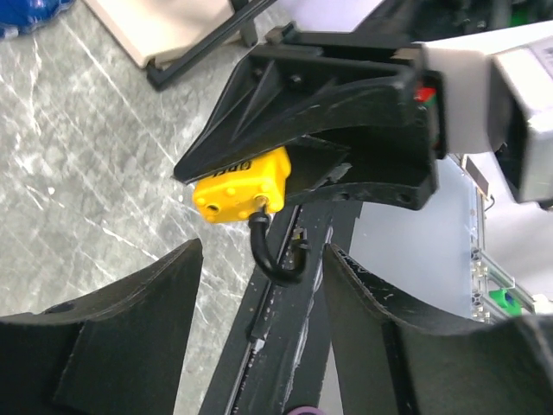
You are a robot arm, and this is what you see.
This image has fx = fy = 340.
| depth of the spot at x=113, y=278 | 0.364 meters. |
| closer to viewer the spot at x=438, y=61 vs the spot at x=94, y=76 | The spot at x=438, y=61. |
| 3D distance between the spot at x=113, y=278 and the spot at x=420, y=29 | 0.357 meters. |
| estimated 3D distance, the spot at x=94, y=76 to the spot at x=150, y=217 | 0.195 meters. |
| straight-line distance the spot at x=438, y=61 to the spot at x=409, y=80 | 0.021 meters. |
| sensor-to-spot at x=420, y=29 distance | 0.165 meters. |
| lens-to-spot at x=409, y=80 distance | 0.122 meters. |
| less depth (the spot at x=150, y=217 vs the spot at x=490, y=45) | The spot at x=490, y=45. |
